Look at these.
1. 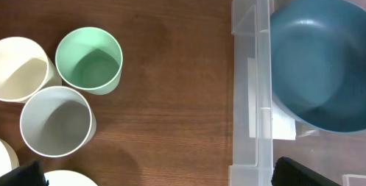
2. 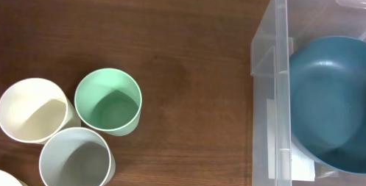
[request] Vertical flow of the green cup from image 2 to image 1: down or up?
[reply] Up.
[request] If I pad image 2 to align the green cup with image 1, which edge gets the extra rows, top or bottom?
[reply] Bottom.
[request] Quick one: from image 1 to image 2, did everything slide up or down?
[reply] Down.
